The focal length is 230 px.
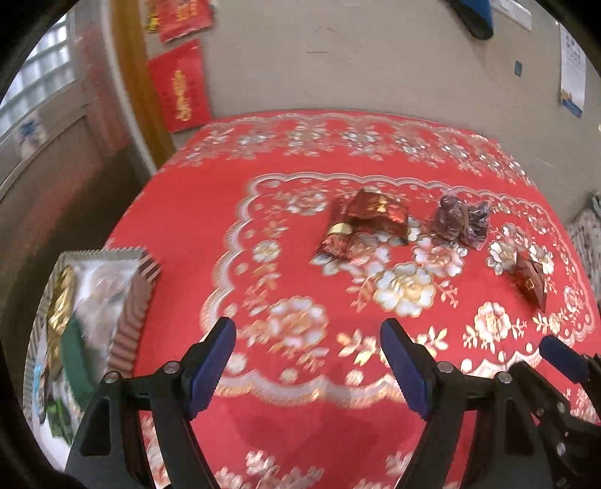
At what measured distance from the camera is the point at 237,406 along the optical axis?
14.5cm

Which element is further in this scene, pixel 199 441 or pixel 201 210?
pixel 201 210

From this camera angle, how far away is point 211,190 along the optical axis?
0.301 metres

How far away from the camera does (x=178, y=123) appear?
0.508m

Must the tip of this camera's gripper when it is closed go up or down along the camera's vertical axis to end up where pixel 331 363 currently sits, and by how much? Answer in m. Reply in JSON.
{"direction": "down", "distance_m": 0.046}

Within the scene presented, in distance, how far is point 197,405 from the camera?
0.062m

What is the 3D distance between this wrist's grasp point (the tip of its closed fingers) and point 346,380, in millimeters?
70

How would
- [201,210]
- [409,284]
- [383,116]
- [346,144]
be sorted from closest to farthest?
[409,284] < [201,210] < [346,144] < [383,116]

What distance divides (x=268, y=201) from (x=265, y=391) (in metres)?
0.211

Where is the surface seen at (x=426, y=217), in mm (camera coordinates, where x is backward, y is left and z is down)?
(-251, -148, -50)

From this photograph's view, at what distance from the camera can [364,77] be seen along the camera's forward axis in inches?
16.20

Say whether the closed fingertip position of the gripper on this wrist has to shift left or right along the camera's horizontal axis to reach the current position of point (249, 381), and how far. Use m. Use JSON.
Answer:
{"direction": "left", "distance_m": 0.043}

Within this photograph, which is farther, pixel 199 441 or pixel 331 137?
pixel 331 137

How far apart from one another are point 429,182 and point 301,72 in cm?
40.1

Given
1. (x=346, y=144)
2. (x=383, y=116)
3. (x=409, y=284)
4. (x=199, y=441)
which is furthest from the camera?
(x=383, y=116)

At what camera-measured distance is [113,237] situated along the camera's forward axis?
0.263 meters

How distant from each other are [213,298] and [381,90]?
1.878ft

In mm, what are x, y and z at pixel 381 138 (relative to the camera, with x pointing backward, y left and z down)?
(-380, -145, -230)

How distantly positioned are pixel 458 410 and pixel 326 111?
585mm

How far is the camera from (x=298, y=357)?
0.168 meters

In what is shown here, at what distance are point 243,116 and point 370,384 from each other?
599mm

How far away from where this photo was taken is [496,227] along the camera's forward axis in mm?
239

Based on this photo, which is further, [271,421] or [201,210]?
[201,210]

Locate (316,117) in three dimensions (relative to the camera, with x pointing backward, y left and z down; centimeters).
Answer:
(-44.5, -2.4, -31.4)

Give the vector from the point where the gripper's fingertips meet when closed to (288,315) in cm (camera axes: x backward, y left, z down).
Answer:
(-5.9, 1.4, 1.3)

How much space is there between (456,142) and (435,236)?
1.131ft

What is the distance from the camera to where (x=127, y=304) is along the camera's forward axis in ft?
0.527
